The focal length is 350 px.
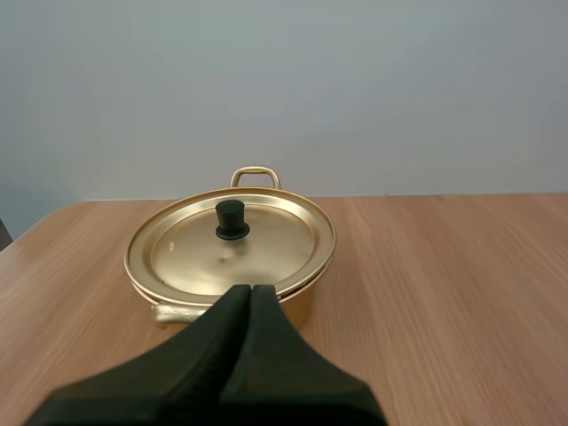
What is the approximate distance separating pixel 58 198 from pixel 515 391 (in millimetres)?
594

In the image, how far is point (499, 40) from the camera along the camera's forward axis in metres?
0.398

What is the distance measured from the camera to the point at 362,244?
0.395m

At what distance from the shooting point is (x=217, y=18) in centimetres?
38.9

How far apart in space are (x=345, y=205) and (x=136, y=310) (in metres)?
0.290

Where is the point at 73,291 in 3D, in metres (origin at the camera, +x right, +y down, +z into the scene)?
(-0.215, 0.079, 0.339)

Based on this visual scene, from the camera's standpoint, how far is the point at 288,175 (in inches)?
19.23

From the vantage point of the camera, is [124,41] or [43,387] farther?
[124,41]

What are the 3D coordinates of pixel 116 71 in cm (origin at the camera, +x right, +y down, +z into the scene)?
(-21.3, -17.3, 42.1)

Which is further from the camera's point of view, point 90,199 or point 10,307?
point 90,199

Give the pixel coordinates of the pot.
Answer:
(302,301)

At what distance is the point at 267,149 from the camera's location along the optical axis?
0.470m

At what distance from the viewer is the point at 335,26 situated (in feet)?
1.288

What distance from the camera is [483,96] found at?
1.411 ft

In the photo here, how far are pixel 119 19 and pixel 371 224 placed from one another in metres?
0.381

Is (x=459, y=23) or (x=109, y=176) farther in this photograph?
(x=109, y=176)

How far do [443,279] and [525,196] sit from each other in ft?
0.827

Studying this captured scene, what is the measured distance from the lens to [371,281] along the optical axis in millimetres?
339
